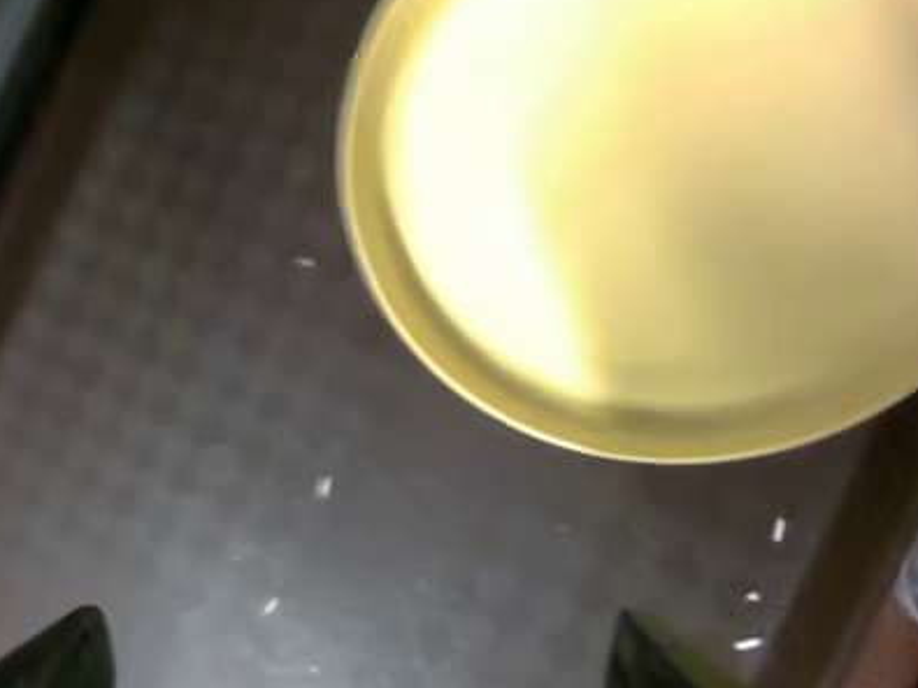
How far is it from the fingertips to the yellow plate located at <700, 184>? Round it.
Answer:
It measures 7 inches.
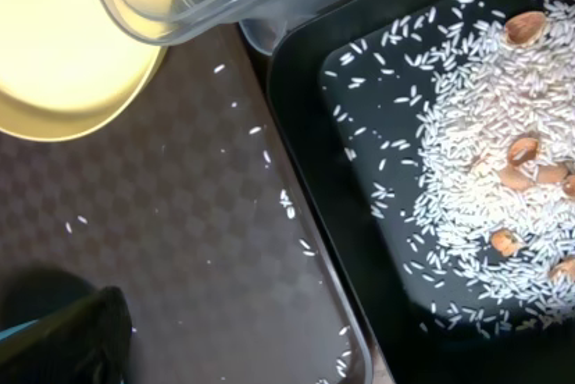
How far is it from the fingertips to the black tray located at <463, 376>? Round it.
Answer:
It measures 6 inches.
